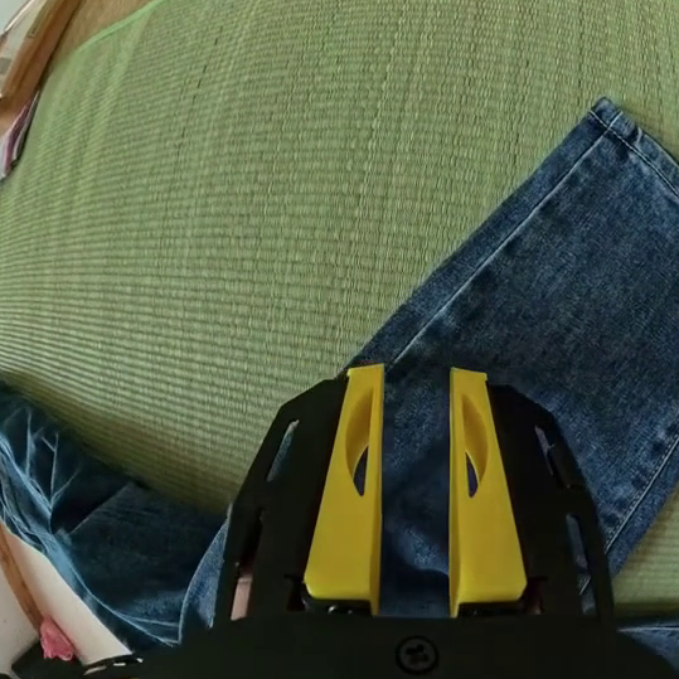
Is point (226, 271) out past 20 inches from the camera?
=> No
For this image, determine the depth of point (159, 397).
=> 11.8 inches
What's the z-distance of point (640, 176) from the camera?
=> 6.3 inches
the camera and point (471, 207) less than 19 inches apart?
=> Yes
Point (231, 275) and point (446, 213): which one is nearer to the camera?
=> Point (446, 213)
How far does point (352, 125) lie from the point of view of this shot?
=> 9.0 inches
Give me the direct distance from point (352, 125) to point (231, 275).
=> 5.4 inches
